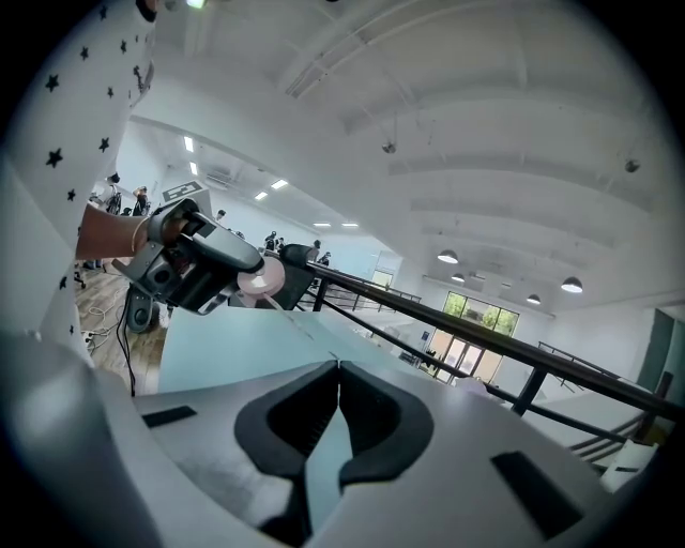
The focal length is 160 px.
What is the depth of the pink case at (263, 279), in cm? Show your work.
Actual span: about 5.0 cm
Endpoints: (241, 293), (283, 267)
Span in the image = sqrt((283 - 241)^2 + (293 - 267)^2) = 49 px
Distance = focal length * actual span / span in the image = 160 * 5.0 / 49 = 16.3 cm
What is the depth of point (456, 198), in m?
3.25
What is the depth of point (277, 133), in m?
1.78
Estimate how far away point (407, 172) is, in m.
3.07
